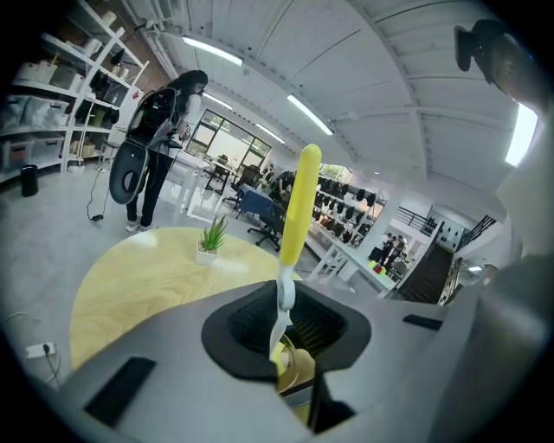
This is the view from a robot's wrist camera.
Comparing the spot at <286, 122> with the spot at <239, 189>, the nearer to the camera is the spot at <239, 189>.
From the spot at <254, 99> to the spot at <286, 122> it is 4 feet.
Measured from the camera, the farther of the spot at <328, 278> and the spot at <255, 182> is the spot at <255, 182>.
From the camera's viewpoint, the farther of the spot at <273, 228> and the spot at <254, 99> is the spot at <254, 99>.
